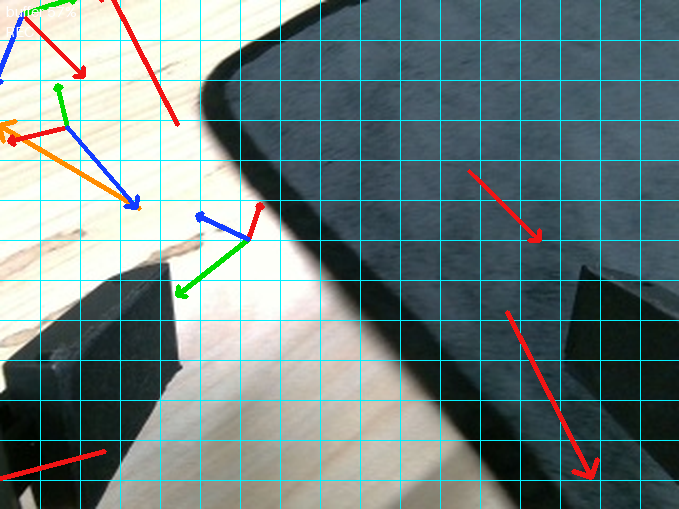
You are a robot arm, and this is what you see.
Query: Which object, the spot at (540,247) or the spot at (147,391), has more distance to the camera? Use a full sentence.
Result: Measured from the camera, the farther of the spot at (540,247) and the spot at (147,391) is the spot at (540,247).
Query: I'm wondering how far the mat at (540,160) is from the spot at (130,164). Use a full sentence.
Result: The real-world distance between the spot at (130,164) and the mat at (540,160) is approximately 14.2 centimetres.
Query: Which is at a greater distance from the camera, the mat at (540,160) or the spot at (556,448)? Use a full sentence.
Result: Of the two, the mat at (540,160) and the spot at (556,448), the farther is the mat at (540,160).
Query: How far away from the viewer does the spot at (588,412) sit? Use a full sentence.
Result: Looking through the camera, the spot at (588,412) is about 11.8 centimetres away.
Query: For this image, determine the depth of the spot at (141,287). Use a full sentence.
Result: The spot at (141,287) is at a depth of 8.0 centimetres.
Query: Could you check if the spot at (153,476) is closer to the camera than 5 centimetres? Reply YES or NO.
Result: NO
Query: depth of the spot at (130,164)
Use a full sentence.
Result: Measured from the camera, the spot at (130,164) is 15.6 centimetres away.
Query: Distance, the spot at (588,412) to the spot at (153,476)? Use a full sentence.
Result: Between the spot at (588,412) and the spot at (153,476), the distance is 10.9 centimetres.
